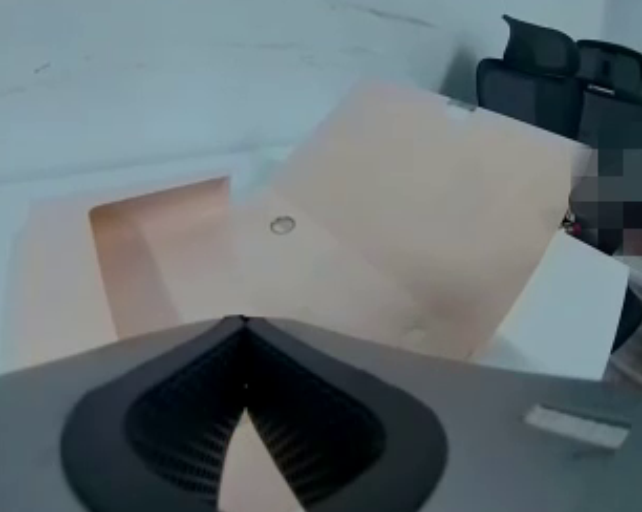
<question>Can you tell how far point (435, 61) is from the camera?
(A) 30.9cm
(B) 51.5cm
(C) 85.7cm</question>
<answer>C</answer>
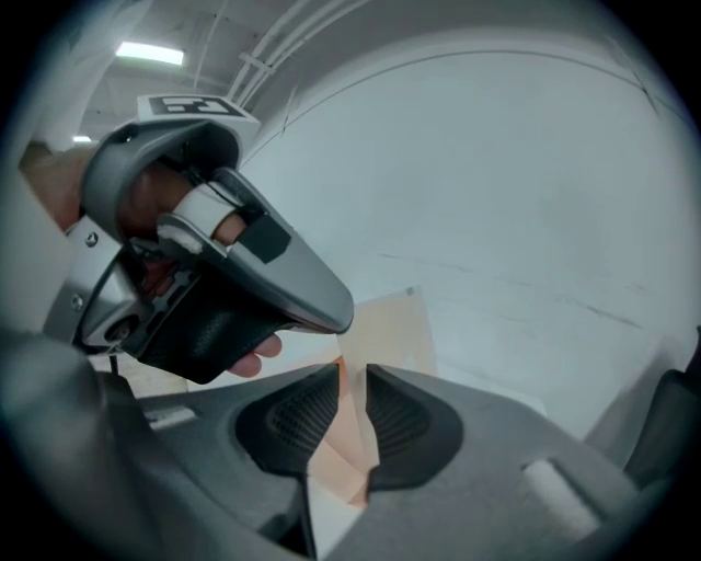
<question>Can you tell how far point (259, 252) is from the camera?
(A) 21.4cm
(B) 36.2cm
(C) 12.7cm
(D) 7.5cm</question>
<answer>D</answer>
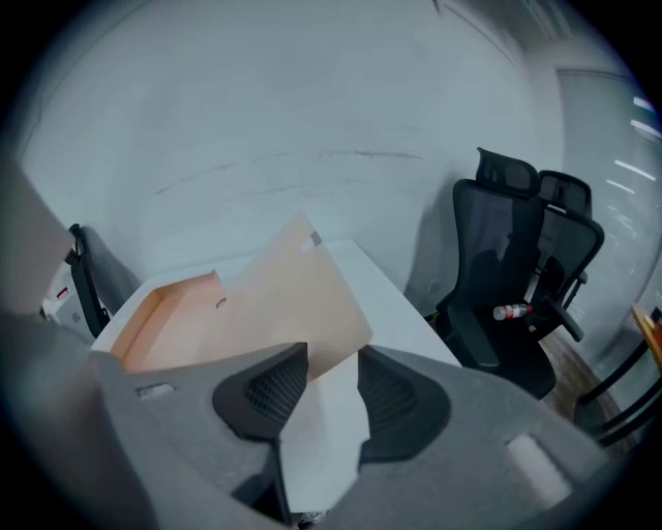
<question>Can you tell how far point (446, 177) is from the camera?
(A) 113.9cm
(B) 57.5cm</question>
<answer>B</answer>
